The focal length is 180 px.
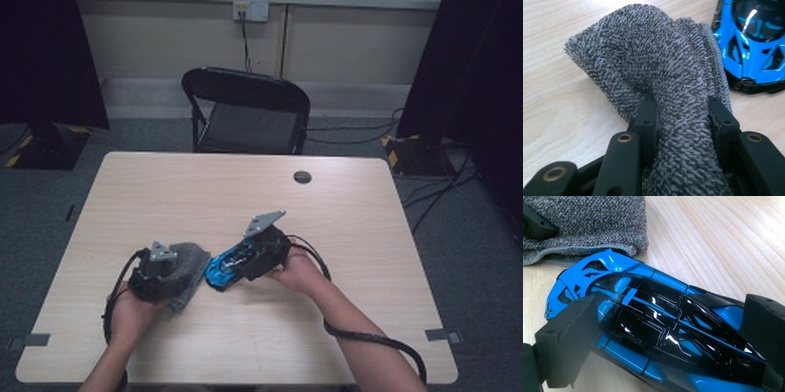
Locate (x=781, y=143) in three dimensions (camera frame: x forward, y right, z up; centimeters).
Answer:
(11.9, 8.9, -3.2)

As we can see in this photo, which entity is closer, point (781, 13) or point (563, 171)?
point (563, 171)

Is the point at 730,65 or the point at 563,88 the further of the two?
the point at 563,88

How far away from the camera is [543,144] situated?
122mm

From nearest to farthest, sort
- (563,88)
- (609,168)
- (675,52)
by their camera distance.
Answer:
(609,168) < (675,52) < (563,88)

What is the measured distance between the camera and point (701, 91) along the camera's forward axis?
0.083 meters

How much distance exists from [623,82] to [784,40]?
0.371 ft

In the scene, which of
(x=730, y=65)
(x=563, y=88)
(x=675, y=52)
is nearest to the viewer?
(x=675, y=52)

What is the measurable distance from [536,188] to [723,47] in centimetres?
11.5

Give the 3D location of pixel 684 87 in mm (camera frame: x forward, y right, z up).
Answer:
(83, 14, 5)

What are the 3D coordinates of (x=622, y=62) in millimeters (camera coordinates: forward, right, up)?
(93, -16, 18)

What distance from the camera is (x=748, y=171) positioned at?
5.6 centimetres

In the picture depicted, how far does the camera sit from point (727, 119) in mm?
72

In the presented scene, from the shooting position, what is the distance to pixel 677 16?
167 millimetres

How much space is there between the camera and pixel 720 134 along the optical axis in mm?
69

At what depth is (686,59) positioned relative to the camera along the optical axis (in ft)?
0.289

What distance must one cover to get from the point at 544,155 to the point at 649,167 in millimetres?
84

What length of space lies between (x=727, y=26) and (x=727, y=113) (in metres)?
0.079

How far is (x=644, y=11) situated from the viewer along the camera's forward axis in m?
0.098

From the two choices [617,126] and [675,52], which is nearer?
[675,52]

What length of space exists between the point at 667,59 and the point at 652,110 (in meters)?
0.026

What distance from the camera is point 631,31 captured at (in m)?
0.093

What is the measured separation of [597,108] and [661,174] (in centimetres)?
8.0
